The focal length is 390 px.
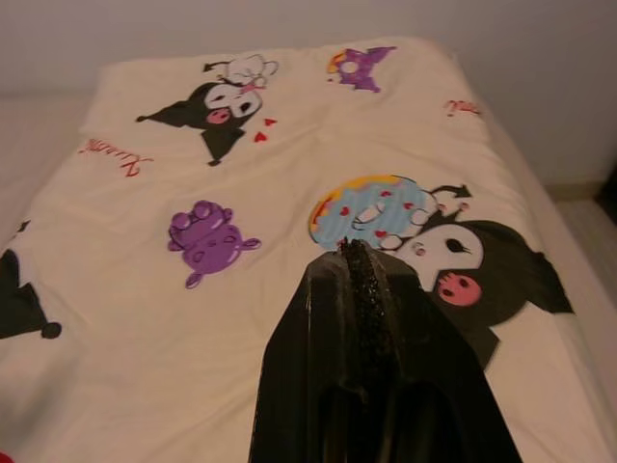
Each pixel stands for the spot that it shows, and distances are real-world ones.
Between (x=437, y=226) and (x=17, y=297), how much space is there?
1.555ft

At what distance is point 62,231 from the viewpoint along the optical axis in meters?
0.507

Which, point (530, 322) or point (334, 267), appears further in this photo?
point (530, 322)

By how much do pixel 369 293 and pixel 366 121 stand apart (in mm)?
545

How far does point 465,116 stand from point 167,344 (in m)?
0.475

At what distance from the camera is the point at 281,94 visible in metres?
0.654

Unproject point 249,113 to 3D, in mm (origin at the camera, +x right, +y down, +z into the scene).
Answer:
(-91, -185, 632)

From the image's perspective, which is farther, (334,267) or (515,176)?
(515,176)

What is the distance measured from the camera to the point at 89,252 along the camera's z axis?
47.8 centimetres

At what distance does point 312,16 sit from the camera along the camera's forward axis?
2.537ft

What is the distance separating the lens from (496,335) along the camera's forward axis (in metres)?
0.352

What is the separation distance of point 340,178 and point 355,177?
0.74 inches

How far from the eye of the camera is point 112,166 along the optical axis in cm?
58.6

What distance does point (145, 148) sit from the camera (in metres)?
0.607

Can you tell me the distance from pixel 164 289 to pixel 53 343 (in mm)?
117

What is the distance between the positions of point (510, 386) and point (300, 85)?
1.741ft

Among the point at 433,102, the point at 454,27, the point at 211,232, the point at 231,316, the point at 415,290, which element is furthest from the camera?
the point at 454,27

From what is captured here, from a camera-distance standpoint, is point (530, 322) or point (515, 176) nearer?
point (530, 322)

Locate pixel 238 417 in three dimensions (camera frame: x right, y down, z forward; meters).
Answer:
(-0.057, 0.159, 0.337)

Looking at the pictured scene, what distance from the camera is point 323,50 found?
0.710 m

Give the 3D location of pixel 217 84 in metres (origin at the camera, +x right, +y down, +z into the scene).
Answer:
(-0.155, -0.253, 0.691)

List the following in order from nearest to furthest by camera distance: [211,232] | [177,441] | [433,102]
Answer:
[177,441]
[211,232]
[433,102]

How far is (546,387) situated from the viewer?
31.8cm
